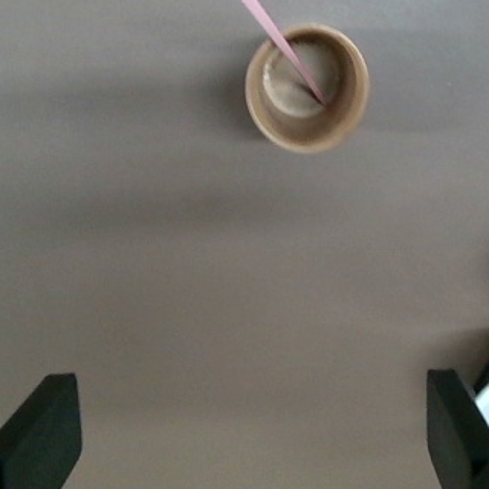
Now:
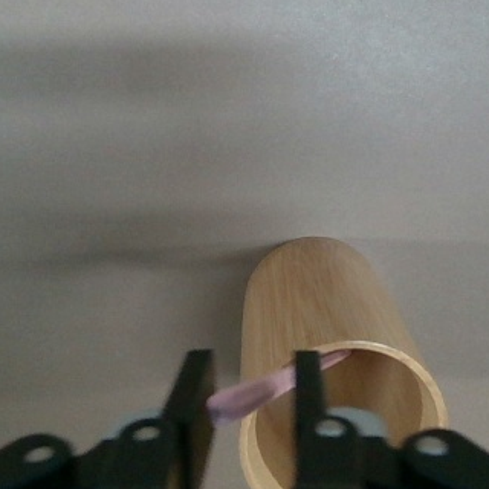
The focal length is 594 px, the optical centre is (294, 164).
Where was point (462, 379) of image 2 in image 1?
[412, 134]
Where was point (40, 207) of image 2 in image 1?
[123, 8]
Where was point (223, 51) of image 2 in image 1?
out of view
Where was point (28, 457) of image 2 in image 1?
on the gripper
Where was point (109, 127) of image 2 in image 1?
out of view
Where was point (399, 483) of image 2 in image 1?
on the gripper
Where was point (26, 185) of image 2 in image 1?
out of view
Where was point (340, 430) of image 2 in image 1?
on the gripper
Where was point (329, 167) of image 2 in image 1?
out of view
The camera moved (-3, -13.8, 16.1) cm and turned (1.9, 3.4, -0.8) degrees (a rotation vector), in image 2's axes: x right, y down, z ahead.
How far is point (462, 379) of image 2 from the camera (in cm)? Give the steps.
Same point in image 1: (412, 134)
Lens distortion: small
Corrected for the turn = (412, 134) rotated by (-1.9, -3.4, 0.8) degrees = (376, 155)
Shift in y = 155 - 379 = -224 px
Pixels from centre = 155 - 164 = -9 px
Depth = (focal length * move down - pixels from centre * move ahead) / shift = (594 * (-13.8) - (-9) * 16.1) / (-224) = (-8197.2 - (-144.9)) / (-224) = -8052.3 / (-224) = 35.9 cm
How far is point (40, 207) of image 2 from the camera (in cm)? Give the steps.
Same point in image 1: (123, 8)
Lens distortion: small
Corrected for the turn = (123, 8) rotated by (-1.9, -3.4, 0.8) degrees = (88, 24)
Shift in y = 24 - 207 = -183 px
Pixels from centre = 24 - 164 = -140 px
Depth = (focal length * move down - pixels from centre * move ahead) / shift = (594 * (-13.8) - (-140) * 16.1) / (-183) = (-8197.2 - (-2254)) / (-183) = -5943.2 / (-183) = 32.5 cm
